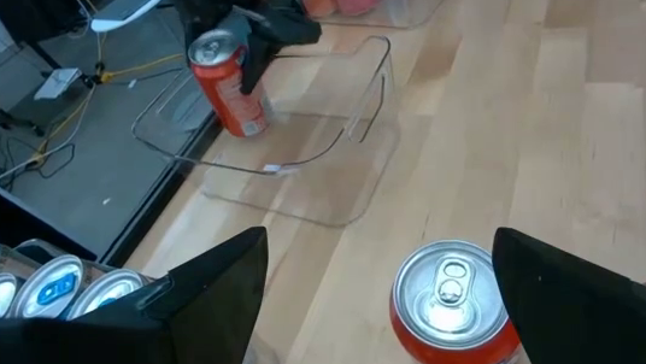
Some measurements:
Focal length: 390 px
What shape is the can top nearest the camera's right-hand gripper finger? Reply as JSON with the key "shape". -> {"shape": "round"}
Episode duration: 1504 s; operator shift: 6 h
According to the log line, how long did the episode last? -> The episode lasted 1504 s.
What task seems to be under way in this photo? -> Robot grippers seem to be moving drink cans into or out of a clear bin.
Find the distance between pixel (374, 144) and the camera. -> 433 mm
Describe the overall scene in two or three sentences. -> A robot's wrist camera looks down on a light wooden table, with dark gripper fingers at the lower edges and a red can between them. Further back, another black gripper holds a red can at a clear plastic bin. More cans sit at the lower left, and cables lie across the grey floor beyond the table.
